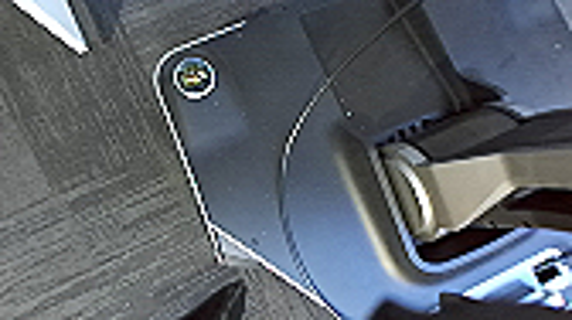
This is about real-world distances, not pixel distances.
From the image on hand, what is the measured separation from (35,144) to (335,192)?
24.43 inches

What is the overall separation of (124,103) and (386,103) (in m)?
0.532

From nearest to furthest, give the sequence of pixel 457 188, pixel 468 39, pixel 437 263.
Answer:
pixel 457 188 < pixel 437 263 < pixel 468 39

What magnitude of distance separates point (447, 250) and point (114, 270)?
0.629 m

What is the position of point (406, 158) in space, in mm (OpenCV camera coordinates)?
(142, -12, 347)

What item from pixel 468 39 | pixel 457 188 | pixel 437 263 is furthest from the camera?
pixel 468 39

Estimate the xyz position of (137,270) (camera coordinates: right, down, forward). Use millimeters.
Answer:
(-306, 217, 647)

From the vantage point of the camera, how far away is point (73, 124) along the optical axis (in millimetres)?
634

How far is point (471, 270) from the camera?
0.418m

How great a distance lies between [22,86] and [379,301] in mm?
776

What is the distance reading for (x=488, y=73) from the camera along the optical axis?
18.05 inches

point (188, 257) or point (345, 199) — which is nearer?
point (345, 199)

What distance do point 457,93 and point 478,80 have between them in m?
0.032

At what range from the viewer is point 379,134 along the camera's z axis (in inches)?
17.79

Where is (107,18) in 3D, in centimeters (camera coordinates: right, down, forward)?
(-37.5, -32.2, 65.1)

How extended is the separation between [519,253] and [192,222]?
582 millimetres

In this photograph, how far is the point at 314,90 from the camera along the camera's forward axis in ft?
1.415

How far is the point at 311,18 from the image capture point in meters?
0.497

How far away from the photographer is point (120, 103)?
2.134 feet

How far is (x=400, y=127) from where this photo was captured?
1.497 feet

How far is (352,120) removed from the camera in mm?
455

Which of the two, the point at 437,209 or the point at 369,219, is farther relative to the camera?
the point at 369,219
